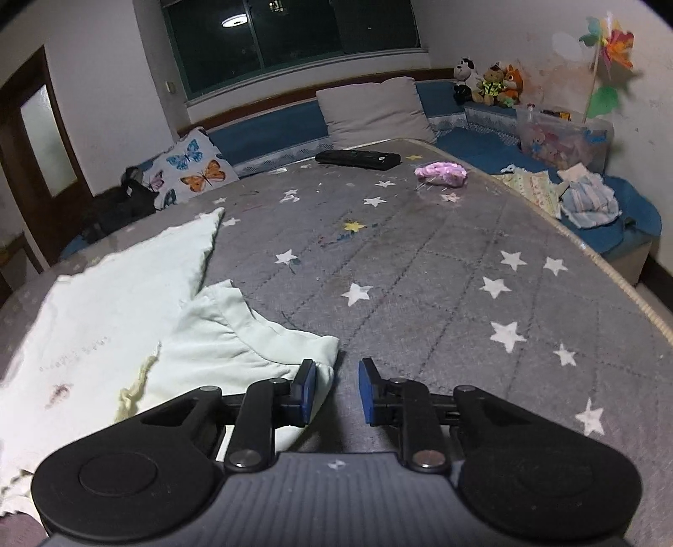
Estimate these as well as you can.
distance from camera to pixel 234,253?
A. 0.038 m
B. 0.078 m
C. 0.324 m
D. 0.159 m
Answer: C
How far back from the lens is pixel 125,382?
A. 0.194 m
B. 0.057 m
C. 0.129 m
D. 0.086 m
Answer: A
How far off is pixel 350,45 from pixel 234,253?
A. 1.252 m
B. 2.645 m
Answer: B
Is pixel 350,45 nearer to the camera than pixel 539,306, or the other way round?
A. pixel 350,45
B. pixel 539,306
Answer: B
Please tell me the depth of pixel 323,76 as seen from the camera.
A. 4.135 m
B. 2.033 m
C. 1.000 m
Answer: B
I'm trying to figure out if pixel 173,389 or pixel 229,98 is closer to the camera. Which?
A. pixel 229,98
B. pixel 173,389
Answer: B
